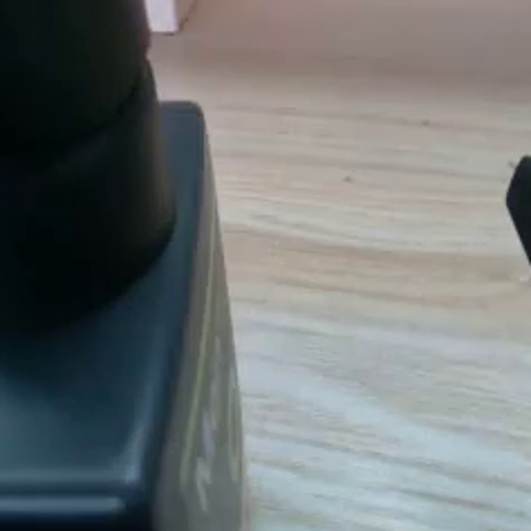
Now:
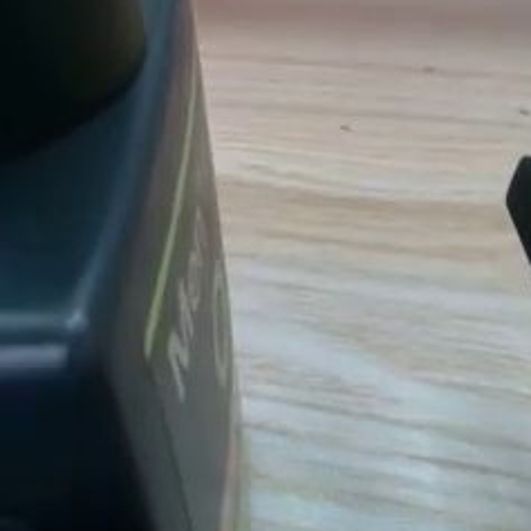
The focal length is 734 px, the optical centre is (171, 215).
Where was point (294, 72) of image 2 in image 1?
[301, 124]
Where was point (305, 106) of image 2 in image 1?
[311, 157]
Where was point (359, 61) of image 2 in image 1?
[361, 114]
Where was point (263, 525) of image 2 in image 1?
out of view
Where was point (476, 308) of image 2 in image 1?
[467, 354]
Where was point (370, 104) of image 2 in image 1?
[372, 156]
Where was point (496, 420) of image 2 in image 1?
[484, 458]
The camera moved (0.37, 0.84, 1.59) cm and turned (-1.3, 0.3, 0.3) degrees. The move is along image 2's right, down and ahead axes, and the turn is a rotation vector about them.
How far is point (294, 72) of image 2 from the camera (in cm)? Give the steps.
Match in image 1: (301, 124)
Lens distortion: small
With the camera's turn undone = (301, 124) rotated by (1.3, -0.3, -0.3) degrees = (297, 106)
Shift in y = 106 - 72 = 34 px
Pixels from centre = 106 - 215 = -109 px
Depth = (focal length * move down - pixels from centre * move ahead) / shift = (734 * 0.84 - (-109) * 1.59) / 34 = (616.56 - (-173.31)) / 34 = 789.87 / 34 = 23.2 cm
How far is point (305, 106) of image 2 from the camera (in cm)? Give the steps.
Match in image 1: (311, 157)
Lens distortion: small
With the camera's turn undone = (311, 157) rotated by (1.3, -0.3, -0.3) degrees = (307, 140)
Shift in y = 140 - 106 = 34 px
Pixels from centre = 140 - 215 = -75 px
Depth = (focal length * move down - pixels from centre * move ahead) / shift = (734 * 0.84 - (-75) * 1.59) / 34 = (616.56 - (-119.25)) / 34 = 735.81 / 34 = 21.6 cm
